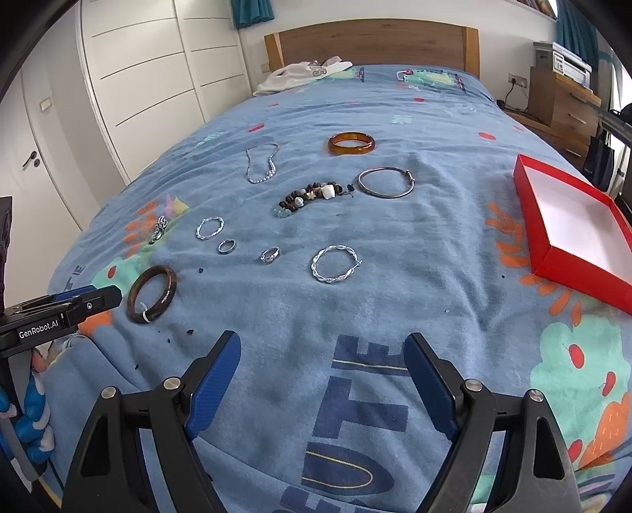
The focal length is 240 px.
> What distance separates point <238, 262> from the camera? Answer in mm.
The camera is separated from point <238, 262> by 229 mm.
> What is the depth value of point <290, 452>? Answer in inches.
In camera coordinates, point <290, 452> has a depth of 5 in.
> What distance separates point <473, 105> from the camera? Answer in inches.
The distance from the camera to point <473, 105> is 25 in.
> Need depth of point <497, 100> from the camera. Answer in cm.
The camera is separated from point <497, 100> by 108 cm.
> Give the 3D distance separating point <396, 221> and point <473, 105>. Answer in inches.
The actual distance between point <396, 221> and point <473, 105> is close to 34 in.
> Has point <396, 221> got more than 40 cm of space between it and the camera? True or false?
false
